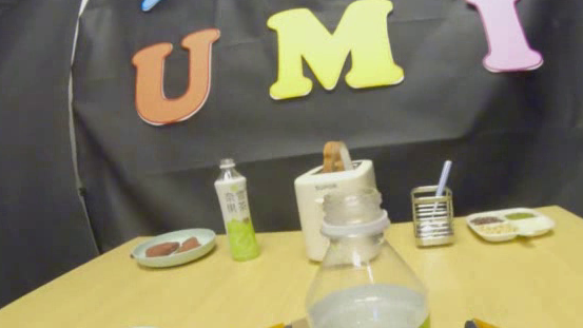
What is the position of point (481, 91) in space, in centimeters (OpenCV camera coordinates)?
(44.9, -21.8, 72.2)

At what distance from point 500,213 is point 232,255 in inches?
21.89

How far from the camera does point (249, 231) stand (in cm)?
64.9

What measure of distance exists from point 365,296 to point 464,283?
1.096ft

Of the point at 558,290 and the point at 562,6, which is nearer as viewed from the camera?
the point at 558,290

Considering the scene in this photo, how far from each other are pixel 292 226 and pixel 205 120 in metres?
0.415

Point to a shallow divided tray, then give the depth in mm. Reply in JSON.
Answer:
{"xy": [510, 225], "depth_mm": 511}

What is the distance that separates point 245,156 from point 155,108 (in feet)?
1.211

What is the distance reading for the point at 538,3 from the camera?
64.8 cm

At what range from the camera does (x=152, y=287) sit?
539 millimetres

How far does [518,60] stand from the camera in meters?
0.684

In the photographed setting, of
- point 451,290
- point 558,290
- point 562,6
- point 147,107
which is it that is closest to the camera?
point 558,290

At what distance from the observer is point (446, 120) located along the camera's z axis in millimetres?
752

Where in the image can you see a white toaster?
(329, 203)

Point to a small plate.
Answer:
(174, 247)

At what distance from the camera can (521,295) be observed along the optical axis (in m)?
0.306

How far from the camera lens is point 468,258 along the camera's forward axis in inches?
17.96

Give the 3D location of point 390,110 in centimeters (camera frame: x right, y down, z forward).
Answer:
(23.6, -15.4, 79.8)

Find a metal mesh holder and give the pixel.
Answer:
(432, 216)

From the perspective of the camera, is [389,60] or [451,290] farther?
[389,60]

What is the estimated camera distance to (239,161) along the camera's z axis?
0.908 meters
